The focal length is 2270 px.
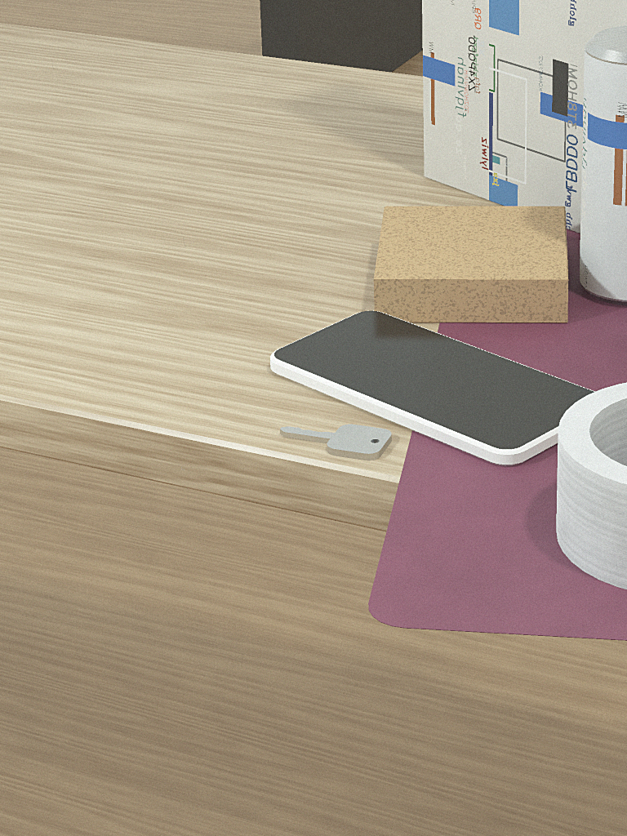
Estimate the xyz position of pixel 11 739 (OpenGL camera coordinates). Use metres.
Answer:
(-0.256, -0.272, -1.919)

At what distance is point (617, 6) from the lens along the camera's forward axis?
3.828 ft

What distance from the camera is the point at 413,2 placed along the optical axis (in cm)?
346.8

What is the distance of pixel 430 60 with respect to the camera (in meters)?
1.290

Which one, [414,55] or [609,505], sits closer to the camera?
[609,505]

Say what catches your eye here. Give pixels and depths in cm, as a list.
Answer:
- box (473,264): 114.7 cm
- key (347,440): 102.9 cm

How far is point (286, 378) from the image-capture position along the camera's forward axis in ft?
3.592

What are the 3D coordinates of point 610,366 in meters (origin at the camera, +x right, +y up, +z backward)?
(0.143, 0.025, -1.095)

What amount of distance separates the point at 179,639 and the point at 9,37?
65.7 cm

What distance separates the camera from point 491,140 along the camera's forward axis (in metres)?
1.272

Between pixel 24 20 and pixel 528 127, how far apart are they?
2622 mm

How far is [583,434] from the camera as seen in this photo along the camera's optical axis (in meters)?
0.930

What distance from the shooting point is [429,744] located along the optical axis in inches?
74.45

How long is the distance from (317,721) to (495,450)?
955 mm

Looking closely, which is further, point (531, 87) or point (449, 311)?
point (531, 87)

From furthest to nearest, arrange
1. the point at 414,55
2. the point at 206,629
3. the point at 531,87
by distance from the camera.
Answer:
the point at 414,55
the point at 206,629
the point at 531,87

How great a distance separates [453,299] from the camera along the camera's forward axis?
1139 mm

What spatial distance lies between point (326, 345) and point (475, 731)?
0.862 m
